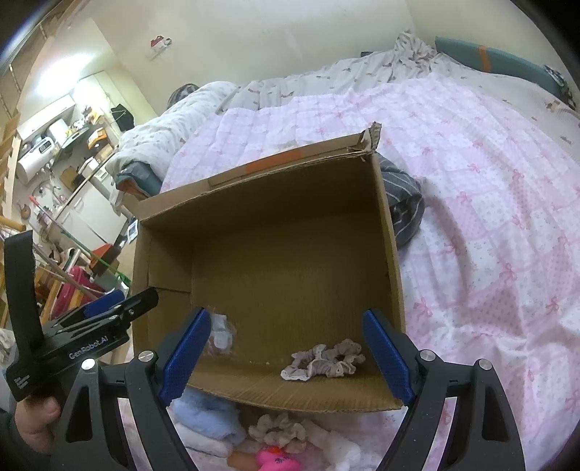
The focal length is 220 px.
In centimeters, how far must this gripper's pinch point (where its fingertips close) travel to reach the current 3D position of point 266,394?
8.8

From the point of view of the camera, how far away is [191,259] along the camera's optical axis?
1.073 ft

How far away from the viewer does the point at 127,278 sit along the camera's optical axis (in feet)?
4.61

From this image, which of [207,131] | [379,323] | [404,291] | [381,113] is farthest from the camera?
[207,131]

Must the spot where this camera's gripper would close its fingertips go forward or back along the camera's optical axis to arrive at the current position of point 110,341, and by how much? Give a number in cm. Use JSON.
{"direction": "back", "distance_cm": 2.1}

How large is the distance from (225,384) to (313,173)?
0.670 ft

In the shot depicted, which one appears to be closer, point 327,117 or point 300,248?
point 300,248

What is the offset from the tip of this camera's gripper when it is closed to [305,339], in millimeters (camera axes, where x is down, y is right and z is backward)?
(61, 17, -102)

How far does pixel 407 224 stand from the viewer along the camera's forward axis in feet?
0.80

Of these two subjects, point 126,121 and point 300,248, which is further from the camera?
point 126,121

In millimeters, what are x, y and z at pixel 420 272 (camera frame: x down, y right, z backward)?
(24, 152, -224)

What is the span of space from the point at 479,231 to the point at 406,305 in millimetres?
139

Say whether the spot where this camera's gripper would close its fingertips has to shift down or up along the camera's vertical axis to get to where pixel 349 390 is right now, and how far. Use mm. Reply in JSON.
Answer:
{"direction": "down", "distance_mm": 75}

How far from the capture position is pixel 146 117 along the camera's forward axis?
2481mm

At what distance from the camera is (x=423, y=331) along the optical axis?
19.1 centimetres

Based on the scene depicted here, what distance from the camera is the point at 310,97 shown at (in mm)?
686

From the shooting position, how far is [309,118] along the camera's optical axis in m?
0.55

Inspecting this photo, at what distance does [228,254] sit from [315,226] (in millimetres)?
125

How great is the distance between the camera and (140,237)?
24.3cm

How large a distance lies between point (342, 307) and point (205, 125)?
813 mm

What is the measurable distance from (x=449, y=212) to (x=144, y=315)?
41.1 cm

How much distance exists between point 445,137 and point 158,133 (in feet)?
2.63

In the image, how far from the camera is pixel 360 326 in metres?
0.21

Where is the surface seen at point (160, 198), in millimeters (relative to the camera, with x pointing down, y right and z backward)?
(-78, -189, -283)

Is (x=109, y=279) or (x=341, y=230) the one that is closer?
(x=341, y=230)

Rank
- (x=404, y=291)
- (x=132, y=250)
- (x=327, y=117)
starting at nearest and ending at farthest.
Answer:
(x=404, y=291), (x=327, y=117), (x=132, y=250)

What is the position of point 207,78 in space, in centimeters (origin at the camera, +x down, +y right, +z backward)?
(-124.7, -58.0, -117.3)
